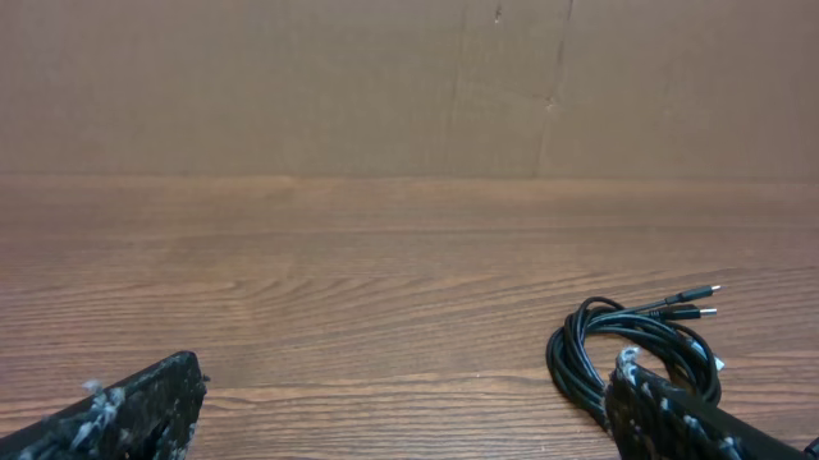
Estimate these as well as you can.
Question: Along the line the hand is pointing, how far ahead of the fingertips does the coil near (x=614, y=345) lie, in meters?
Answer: 0.198 meters in the pointing direction.

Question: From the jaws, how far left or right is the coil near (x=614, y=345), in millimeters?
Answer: Approximately 170 millimeters right.

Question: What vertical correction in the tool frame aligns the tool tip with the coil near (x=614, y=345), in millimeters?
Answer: It's 166 millimeters down.

